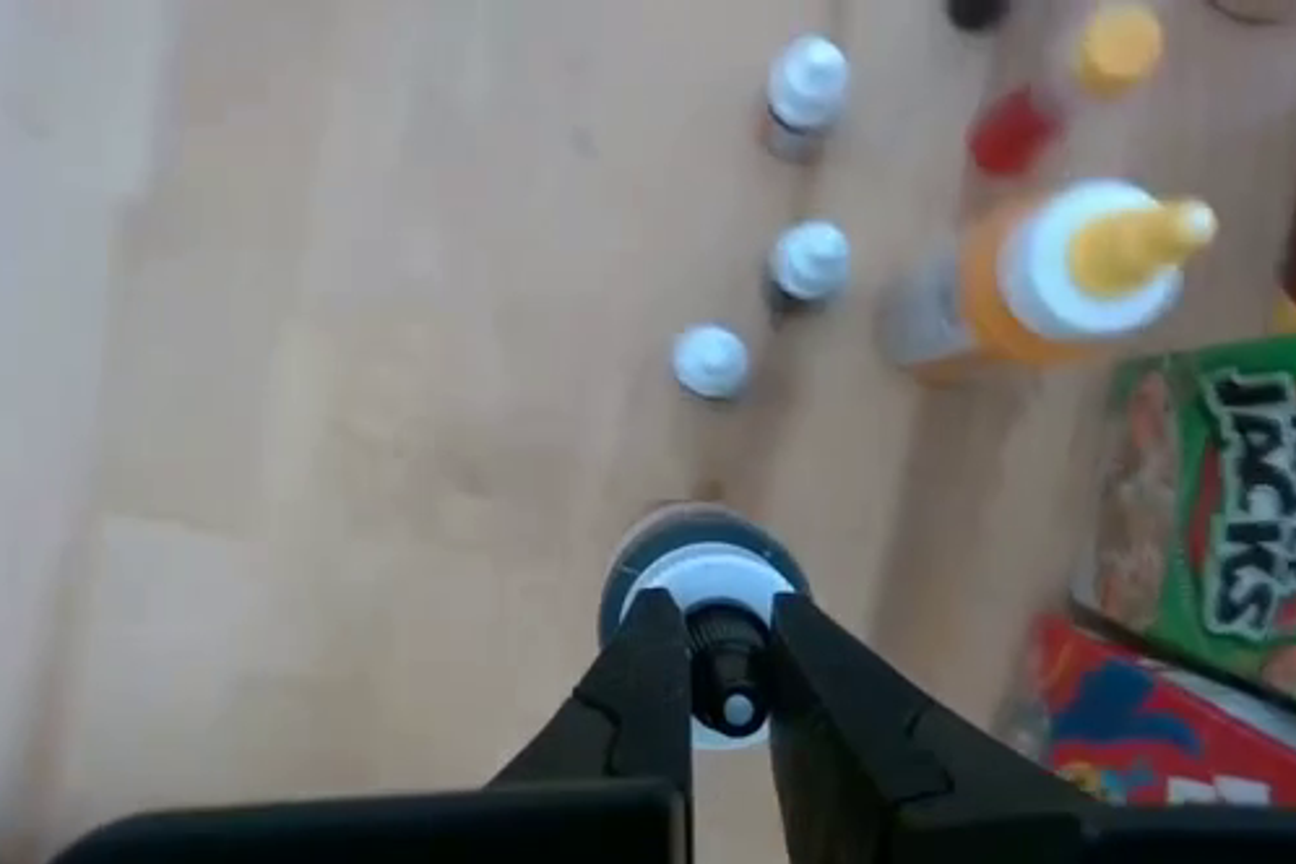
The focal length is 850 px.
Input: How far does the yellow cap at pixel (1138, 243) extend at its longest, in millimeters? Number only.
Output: 25
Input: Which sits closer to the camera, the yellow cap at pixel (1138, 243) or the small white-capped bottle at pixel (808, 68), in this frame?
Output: yellow cap
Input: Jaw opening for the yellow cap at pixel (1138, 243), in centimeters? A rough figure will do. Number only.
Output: 1
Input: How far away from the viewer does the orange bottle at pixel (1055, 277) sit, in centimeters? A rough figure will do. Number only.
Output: 15
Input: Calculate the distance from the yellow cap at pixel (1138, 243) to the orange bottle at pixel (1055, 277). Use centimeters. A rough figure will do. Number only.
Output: 2
